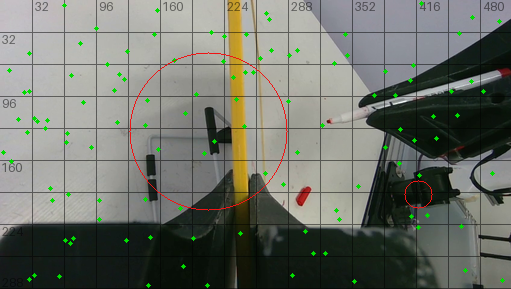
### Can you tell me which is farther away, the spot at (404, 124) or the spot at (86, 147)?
The spot at (86, 147)

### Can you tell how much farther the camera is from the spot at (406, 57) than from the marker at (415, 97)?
52.2 cm

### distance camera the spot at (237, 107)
11.6 cm

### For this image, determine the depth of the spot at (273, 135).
47.6 cm

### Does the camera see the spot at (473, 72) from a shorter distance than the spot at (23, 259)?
No

